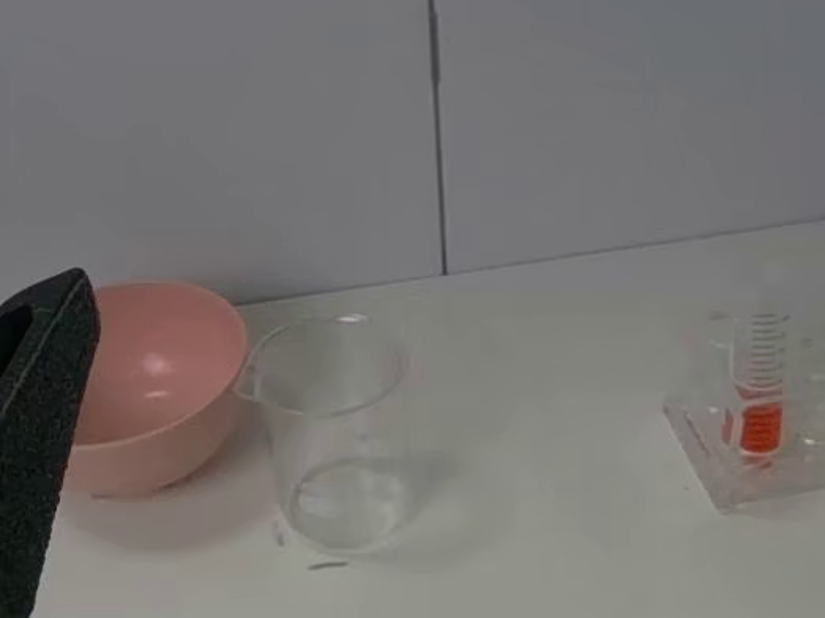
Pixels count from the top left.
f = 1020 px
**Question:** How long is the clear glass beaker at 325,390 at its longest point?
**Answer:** 12.4 centimeters.

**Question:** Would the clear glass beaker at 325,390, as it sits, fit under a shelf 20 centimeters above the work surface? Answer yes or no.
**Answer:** Yes.

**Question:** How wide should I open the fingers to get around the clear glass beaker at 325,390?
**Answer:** 7.6 centimeters.

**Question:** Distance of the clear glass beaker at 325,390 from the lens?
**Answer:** 56.1 centimeters.

